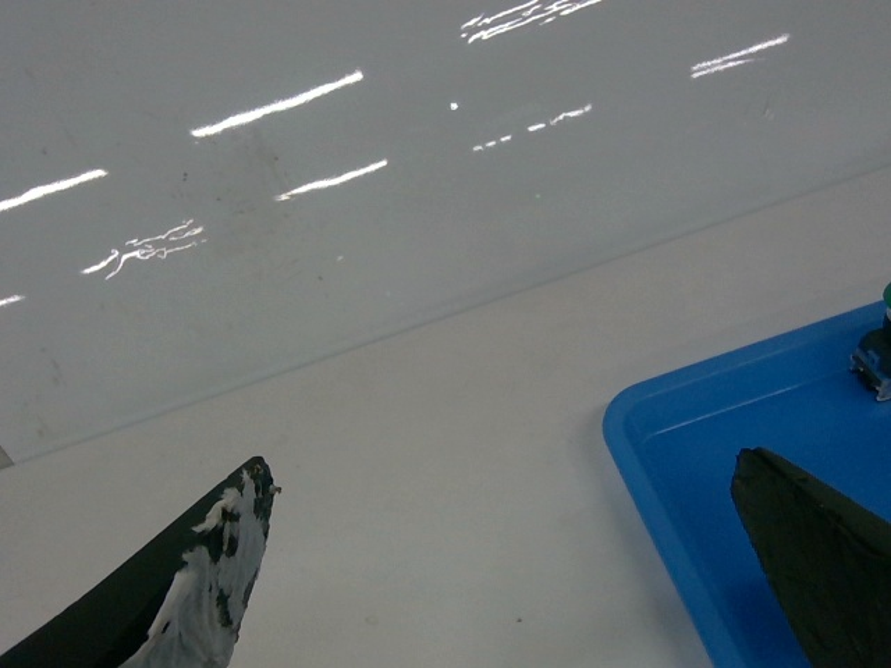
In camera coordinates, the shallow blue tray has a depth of 36.8cm.
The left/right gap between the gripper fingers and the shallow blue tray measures 20.5cm right.
